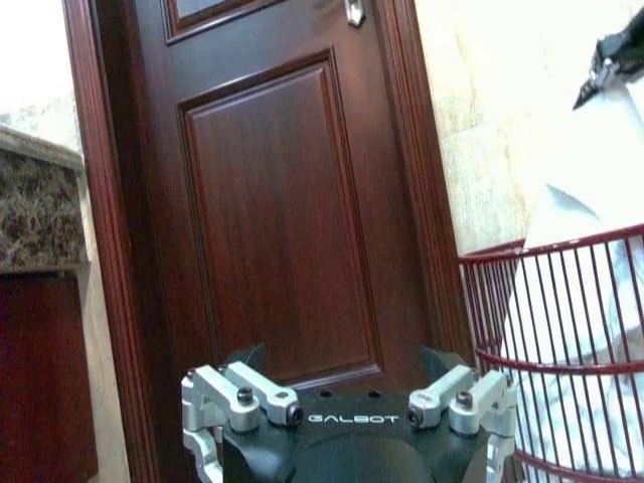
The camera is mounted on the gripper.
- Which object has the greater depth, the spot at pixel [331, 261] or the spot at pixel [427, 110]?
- the spot at pixel [331, 261]
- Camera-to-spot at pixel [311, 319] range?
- roughly 84.9 cm
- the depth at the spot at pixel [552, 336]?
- roughly 51.5 cm
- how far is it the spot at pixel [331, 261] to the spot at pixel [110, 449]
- roughly 63.6 cm
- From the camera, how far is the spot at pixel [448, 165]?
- roughly 71.0 cm
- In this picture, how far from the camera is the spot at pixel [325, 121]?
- roughly 84.9 cm
